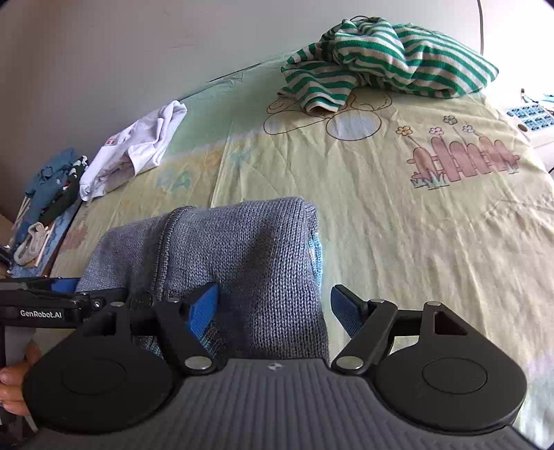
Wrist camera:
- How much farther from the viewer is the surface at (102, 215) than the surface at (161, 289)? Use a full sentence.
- The additional distance from the camera to the surface at (102, 215), beyond the surface at (161, 289), is 0.225 metres.
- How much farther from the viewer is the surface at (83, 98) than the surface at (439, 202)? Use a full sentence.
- The additional distance from the camera to the surface at (83, 98), beyond the surface at (439, 202), is 0.366 metres.
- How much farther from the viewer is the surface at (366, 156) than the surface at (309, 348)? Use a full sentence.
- The additional distance from the camera to the surface at (366, 156), beyond the surface at (309, 348), is 0.124 metres.
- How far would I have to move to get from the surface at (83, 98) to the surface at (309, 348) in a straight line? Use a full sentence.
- From the surface at (83, 98) to the surface at (309, 348) it is 0.857 metres.
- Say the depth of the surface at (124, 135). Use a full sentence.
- Looking through the camera, the surface at (124, 135) is about 0.469 metres away.
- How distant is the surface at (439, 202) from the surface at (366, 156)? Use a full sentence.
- The surface at (366, 156) and the surface at (439, 202) sit about 0.089 metres from each other.
